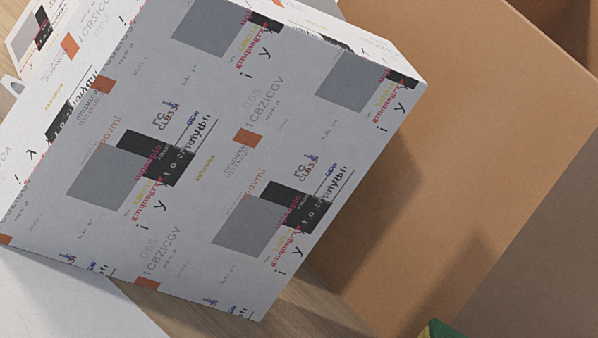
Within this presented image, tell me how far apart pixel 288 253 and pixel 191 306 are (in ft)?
0.220

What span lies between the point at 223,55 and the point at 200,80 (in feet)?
0.062

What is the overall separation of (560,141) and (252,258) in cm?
21.9

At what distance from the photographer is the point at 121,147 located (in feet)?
4.373

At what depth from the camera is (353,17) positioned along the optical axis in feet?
5.215

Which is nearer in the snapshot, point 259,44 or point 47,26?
point 259,44

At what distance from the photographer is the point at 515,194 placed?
59.97 inches

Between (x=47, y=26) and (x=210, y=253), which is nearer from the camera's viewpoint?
(x=210, y=253)

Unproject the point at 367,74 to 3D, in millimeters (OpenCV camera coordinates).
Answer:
(39, -54, 1383)

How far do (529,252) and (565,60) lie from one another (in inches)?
5.19

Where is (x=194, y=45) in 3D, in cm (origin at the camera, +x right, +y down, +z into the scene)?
(-5.7, -6.7, 131.4)

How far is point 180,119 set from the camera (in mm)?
1340

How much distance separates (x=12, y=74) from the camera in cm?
157.3

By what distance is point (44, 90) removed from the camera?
1.328m

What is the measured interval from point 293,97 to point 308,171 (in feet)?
0.190

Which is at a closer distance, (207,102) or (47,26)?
(207,102)

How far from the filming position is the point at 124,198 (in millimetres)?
1355

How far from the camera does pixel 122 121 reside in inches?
52.06

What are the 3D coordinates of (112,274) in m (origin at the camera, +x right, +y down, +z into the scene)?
(-0.107, 0.061, 1.385)

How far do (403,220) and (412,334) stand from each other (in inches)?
2.91

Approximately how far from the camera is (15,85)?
4.966 ft
